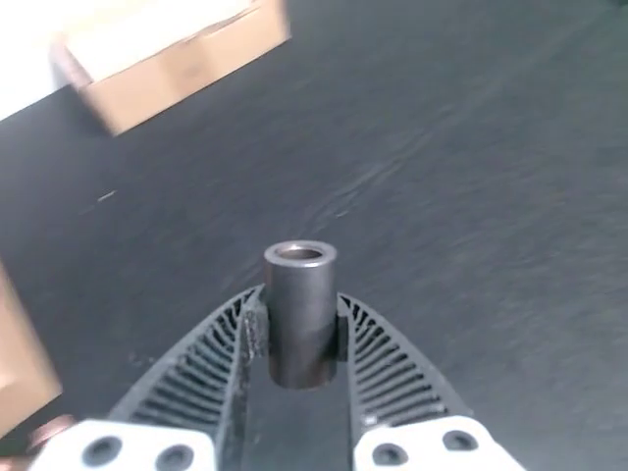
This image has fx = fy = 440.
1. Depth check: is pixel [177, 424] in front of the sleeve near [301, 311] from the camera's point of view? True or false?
True
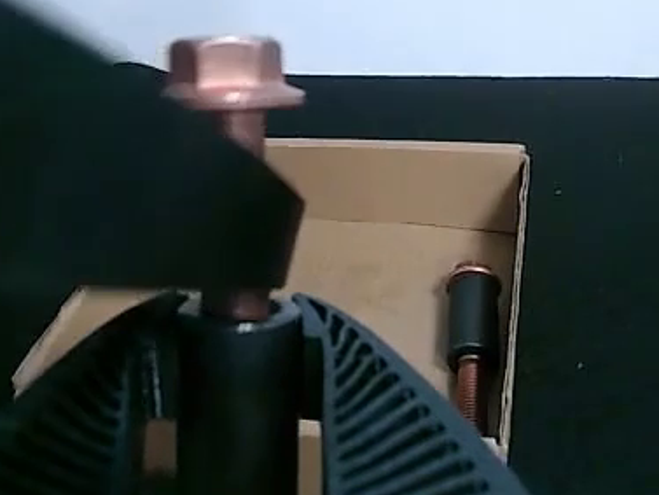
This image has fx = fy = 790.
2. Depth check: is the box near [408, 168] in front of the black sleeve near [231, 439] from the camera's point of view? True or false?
False
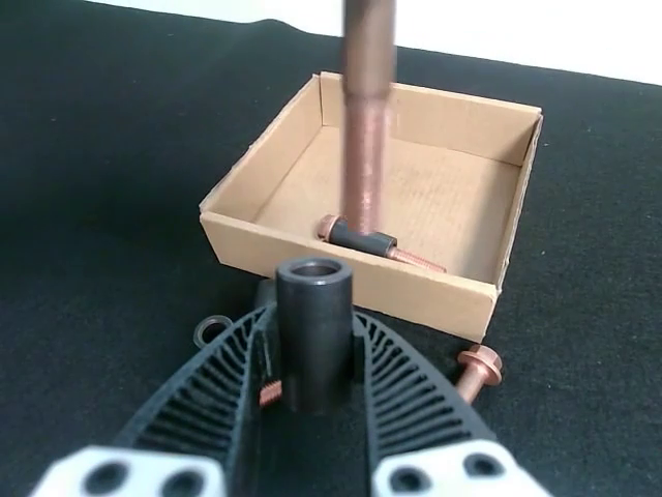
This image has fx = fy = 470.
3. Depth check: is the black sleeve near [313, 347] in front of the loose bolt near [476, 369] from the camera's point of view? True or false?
True
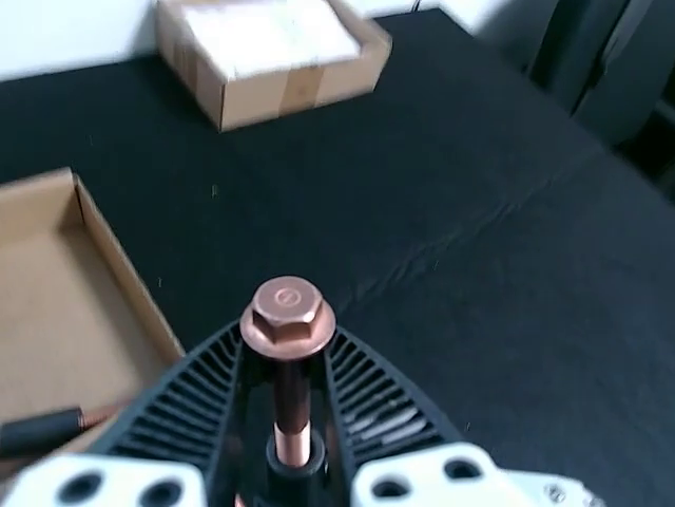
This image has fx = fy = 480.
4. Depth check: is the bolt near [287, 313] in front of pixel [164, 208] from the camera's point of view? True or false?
True
